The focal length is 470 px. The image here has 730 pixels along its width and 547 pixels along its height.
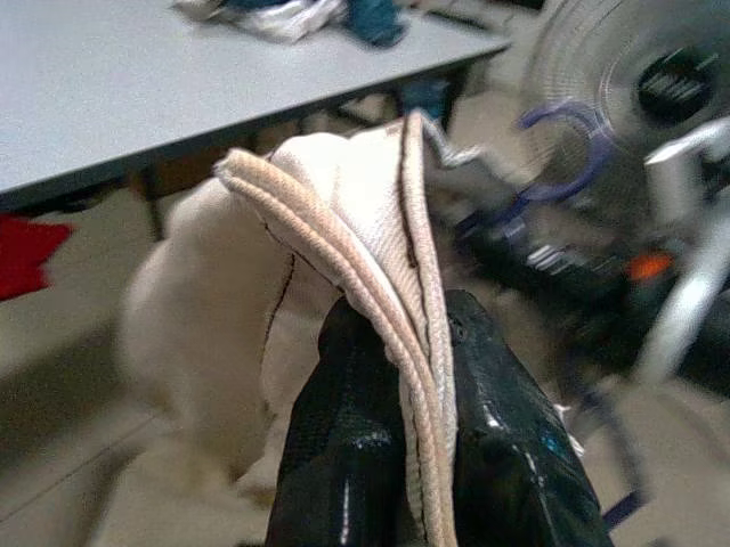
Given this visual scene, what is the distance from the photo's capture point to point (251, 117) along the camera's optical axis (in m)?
0.465

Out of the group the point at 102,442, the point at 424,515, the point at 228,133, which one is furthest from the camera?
the point at 102,442

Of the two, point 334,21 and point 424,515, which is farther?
point 334,21

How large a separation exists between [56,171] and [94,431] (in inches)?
30.15

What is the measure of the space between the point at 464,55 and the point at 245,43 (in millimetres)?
361

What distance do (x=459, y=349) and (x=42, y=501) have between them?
1.068 metres

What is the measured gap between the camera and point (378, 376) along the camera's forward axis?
6.0cm

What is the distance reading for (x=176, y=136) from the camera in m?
0.416

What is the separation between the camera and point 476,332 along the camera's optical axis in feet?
0.220

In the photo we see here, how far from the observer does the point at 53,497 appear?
2.792ft

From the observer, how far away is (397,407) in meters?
0.059

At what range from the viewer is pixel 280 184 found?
6.7cm

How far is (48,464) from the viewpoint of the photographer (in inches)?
34.73

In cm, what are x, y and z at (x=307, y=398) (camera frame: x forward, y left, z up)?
(6.3, 0.8, -1.7)

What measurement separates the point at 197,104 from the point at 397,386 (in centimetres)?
48.7

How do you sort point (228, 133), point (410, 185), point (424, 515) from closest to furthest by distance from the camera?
point (424, 515) < point (410, 185) < point (228, 133)

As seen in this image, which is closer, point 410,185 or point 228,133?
point 410,185

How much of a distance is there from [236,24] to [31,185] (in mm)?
463

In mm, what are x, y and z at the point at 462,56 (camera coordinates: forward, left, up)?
(767, -164, 365)

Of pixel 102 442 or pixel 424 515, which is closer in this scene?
pixel 424 515

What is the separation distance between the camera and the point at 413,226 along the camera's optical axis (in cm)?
6.9

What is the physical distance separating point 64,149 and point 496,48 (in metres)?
0.754

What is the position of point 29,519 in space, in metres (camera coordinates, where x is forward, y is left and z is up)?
(0.828, 0.600, -0.439)
